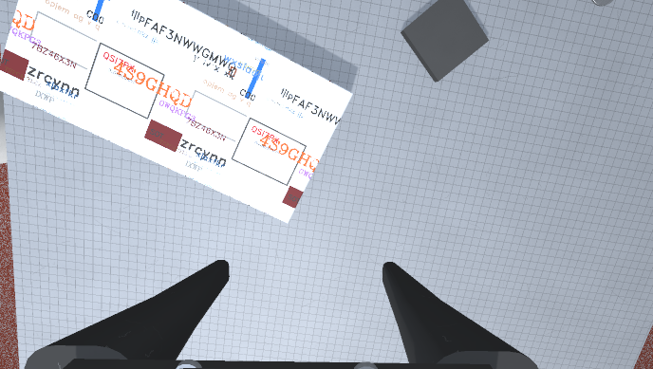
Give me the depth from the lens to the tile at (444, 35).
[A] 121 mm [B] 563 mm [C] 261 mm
[C]
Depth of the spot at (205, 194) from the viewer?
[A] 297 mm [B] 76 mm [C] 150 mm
[A]
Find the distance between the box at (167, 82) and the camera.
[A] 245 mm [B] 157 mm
[A]
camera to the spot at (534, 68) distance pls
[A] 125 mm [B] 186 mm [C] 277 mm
[C]
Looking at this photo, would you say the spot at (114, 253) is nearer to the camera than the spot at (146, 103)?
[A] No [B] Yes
[A]
